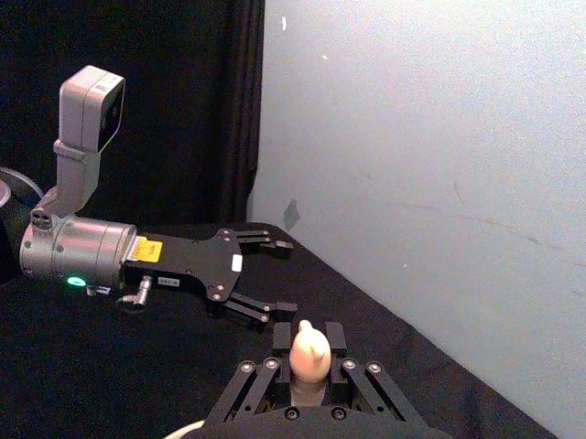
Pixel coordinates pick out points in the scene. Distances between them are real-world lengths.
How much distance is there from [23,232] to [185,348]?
205 mm

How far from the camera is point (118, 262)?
0.290m

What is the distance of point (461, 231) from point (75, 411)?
446 millimetres

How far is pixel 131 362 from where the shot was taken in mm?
373

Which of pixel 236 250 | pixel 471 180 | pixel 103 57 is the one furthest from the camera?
pixel 103 57

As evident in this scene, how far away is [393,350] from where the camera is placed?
446mm

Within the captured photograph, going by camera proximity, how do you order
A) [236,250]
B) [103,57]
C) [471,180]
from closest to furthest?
[236,250] → [471,180] → [103,57]

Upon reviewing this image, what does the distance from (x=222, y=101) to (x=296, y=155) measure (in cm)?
27.6

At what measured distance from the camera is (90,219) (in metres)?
0.305

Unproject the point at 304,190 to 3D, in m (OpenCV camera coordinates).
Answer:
(0.028, -0.061, 0.754)

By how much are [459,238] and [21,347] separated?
50.7 cm

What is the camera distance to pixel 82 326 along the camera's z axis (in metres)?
0.415

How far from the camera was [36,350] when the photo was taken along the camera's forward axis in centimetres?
37.1

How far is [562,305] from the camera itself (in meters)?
0.351

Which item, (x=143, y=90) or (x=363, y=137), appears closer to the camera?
(x=363, y=137)

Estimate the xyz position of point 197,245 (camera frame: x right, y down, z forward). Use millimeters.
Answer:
(-85, 23, 328)

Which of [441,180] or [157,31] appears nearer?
[441,180]

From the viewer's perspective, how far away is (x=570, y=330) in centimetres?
34.5

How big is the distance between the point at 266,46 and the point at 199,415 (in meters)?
0.807

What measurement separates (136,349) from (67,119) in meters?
0.273

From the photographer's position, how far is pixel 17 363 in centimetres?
35.1

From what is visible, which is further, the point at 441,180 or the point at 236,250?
the point at 441,180

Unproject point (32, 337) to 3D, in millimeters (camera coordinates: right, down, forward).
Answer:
(-281, 128, 389)
